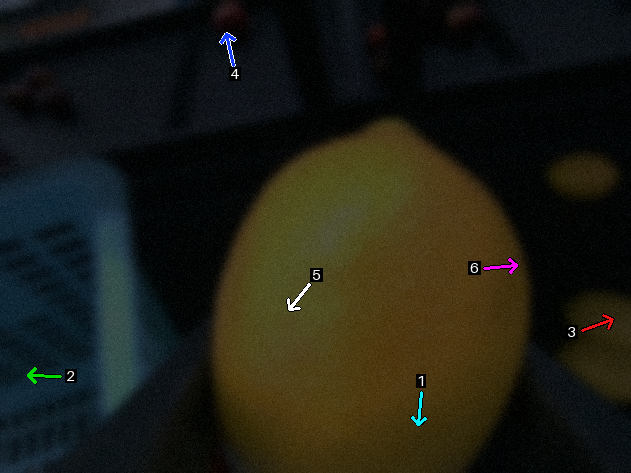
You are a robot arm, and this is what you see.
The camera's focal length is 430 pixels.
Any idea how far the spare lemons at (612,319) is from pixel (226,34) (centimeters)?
116.6cm

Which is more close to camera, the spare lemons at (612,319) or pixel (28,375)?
pixel (28,375)

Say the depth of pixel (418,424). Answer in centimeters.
6.5cm

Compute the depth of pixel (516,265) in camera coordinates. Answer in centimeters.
7.5cm

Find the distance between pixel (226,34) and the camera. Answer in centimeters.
121.7cm

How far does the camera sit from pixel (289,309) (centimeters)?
6.7cm

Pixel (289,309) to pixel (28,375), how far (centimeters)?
40.3cm

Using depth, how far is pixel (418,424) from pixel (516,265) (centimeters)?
3.3cm

